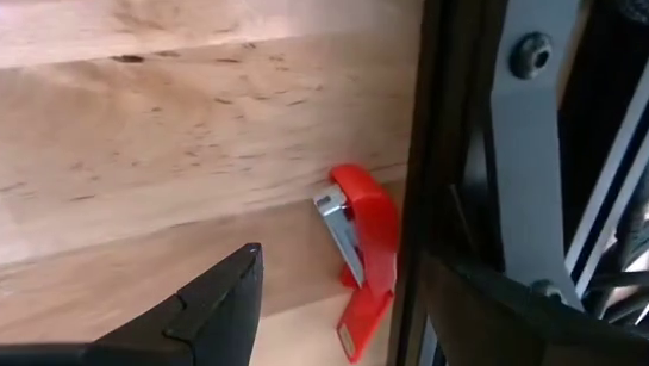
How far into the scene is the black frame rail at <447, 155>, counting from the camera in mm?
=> 99
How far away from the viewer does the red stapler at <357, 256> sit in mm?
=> 120
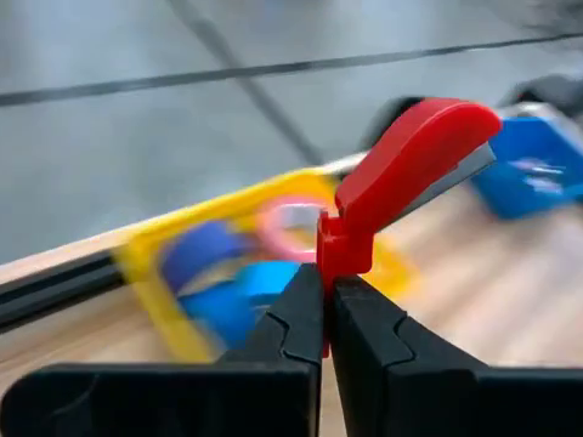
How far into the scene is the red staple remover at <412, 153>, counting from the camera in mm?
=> 81
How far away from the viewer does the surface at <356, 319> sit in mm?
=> 73
